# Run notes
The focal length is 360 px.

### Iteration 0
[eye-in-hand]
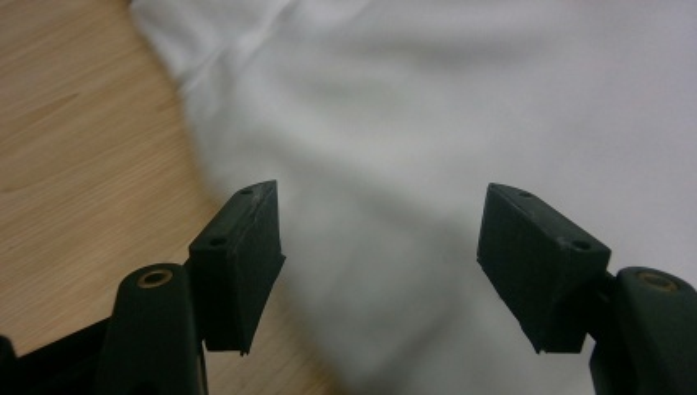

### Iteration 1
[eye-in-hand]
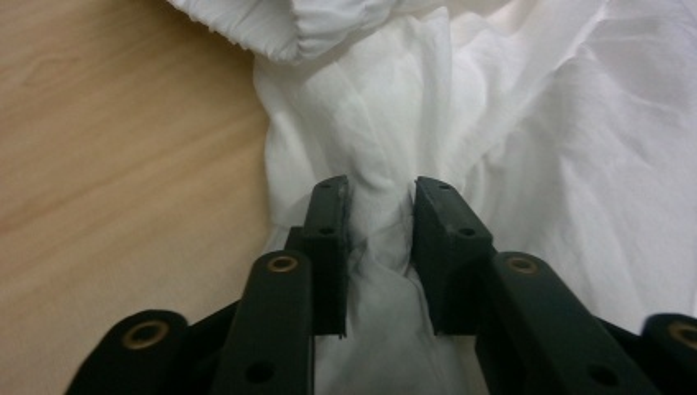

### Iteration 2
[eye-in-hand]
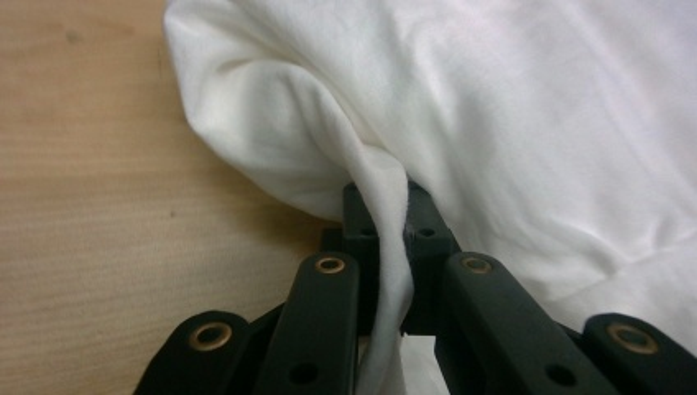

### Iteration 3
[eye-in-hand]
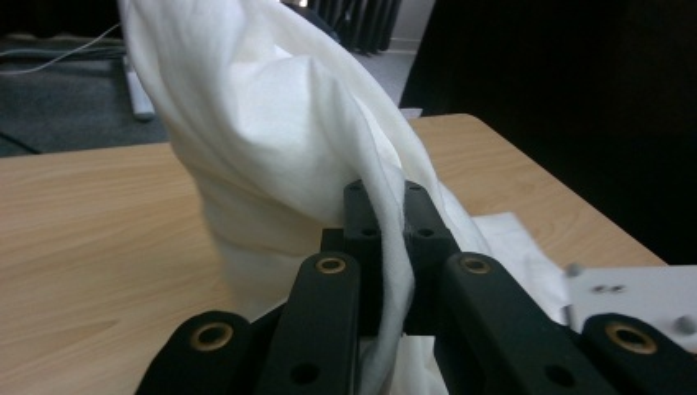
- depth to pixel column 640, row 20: 37.6 inches
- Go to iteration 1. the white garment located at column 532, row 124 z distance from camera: 5.2 inches
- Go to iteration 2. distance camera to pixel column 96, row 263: 4.2 inches
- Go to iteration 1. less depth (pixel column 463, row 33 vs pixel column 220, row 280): pixel column 220, row 280
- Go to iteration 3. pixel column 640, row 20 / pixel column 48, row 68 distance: 85.4 inches
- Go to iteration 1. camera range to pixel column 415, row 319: 3.4 inches
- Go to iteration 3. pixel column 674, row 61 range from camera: 35.6 inches
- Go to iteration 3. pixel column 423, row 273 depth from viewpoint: 3.2 inches
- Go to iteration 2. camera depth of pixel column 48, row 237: 4.3 inches
